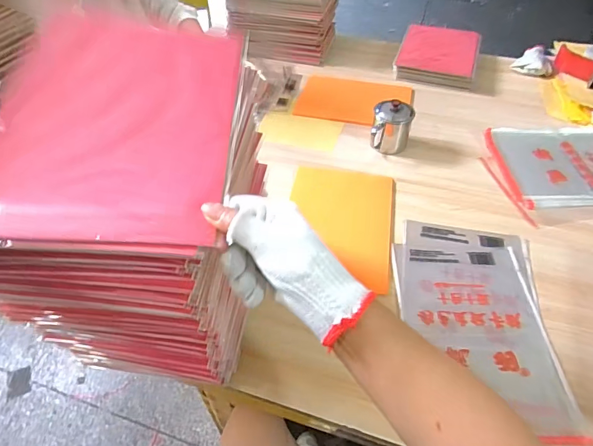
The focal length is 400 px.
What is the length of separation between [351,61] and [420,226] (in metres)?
0.733

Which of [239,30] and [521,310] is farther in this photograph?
[239,30]

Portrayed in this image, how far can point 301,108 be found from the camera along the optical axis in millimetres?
1071

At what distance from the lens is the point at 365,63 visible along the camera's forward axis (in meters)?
1.273

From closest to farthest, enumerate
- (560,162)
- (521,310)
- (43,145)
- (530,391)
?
(43,145) < (530,391) < (521,310) < (560,162)

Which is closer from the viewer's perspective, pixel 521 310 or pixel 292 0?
pixel 521 310

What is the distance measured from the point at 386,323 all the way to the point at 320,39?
1114mm

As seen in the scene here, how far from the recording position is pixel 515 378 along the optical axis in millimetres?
584

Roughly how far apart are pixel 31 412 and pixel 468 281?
1433 millimetres

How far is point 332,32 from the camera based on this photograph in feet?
4.339

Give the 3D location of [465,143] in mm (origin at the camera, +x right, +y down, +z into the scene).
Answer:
(416, -197, 981)

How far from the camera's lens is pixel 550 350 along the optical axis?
1.977 ft

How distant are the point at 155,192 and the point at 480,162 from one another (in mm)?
804

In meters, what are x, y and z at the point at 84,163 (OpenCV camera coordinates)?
(-0.185, -0.052, 0.347)

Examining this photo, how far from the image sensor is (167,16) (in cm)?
123.8

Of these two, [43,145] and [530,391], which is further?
[530,391]

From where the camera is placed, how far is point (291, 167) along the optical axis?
2.992 feet

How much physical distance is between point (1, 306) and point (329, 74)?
102.2cm

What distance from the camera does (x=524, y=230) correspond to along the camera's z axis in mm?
768

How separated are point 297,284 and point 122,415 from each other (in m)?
1.316

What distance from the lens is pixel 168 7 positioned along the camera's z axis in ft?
4.024

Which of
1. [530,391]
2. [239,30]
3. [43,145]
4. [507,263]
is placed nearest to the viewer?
[43,145]

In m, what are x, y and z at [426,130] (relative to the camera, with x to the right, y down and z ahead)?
(0.333, -0.238, 1.023)
